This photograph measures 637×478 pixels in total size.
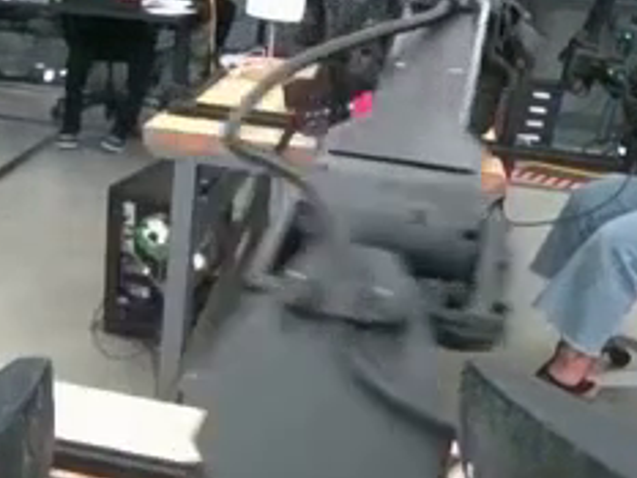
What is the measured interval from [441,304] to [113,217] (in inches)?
93.84

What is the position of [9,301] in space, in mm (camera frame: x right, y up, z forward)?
(-1043, -212, 2875)

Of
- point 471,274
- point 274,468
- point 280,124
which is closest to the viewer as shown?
point 274,468

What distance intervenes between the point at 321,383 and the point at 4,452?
0.153 m

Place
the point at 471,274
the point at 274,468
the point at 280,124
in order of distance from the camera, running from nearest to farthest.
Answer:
the point at 274,468 → the point at 471,274 → the point at 280,124

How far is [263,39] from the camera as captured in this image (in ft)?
8.728

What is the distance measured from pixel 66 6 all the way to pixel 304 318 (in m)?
4.128

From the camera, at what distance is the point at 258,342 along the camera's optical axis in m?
0.233

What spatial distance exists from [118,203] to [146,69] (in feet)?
6.892

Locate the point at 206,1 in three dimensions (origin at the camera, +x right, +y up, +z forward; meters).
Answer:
(-0.546, 1.144, 4.227)

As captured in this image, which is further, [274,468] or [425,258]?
[425,258]

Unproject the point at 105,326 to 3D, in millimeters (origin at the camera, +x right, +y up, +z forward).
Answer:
(-663, -271, 2684)

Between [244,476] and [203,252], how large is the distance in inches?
90.68

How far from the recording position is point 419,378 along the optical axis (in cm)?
23.9

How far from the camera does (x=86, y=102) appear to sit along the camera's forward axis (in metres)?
4.923

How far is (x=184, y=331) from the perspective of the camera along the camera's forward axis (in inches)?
85.66

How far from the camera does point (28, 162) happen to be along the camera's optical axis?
14.284ft

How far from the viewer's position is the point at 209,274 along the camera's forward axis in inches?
100.40

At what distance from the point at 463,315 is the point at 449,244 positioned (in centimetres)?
2.9

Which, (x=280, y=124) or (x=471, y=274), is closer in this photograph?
(x=471, y=274)

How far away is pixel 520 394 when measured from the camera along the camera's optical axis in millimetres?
97

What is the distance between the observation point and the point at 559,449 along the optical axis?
8.8 cm
